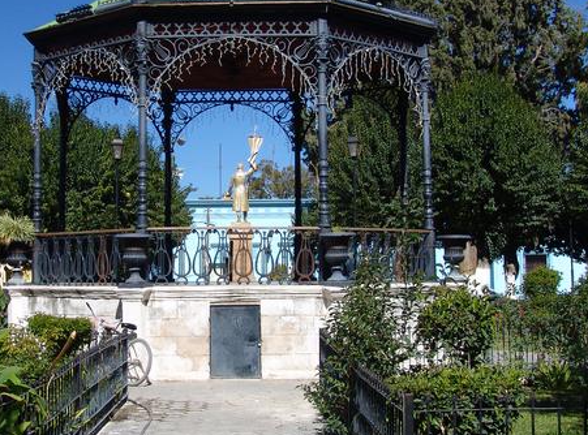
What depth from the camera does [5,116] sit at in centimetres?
3472

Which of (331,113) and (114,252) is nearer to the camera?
(114,252)

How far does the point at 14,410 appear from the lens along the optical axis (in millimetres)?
6728

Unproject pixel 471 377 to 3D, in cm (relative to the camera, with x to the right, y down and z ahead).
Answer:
(125, 113, 673)

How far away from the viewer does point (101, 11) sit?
14735 millimetres

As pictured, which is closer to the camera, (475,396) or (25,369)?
(475,396)

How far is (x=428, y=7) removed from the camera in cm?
3436

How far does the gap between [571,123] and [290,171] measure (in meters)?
35.4

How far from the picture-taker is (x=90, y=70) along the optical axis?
17480 mm

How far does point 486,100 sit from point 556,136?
7.25 metres

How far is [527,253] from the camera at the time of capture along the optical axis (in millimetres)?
46338

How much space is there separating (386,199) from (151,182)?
29.6ft

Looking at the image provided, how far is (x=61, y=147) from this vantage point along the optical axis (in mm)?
17312

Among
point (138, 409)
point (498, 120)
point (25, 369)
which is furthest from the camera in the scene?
point (498, 120)

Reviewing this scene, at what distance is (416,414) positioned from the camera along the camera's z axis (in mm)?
6442

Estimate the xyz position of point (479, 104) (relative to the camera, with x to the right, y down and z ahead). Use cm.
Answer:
(601, -369, 3051)

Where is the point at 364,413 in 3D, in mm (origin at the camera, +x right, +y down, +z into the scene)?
(592, 1666, 7993)

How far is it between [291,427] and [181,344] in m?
3.84

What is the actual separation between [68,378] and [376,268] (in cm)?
326

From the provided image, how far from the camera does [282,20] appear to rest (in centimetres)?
1481

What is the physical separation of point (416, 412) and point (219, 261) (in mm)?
8792

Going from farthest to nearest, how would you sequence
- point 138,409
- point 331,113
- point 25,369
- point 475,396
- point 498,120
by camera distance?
point 498,120
point 331,113
point 138,409
point 25,369
point 475,396

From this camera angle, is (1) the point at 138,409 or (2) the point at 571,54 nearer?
(1) the point at 138,409
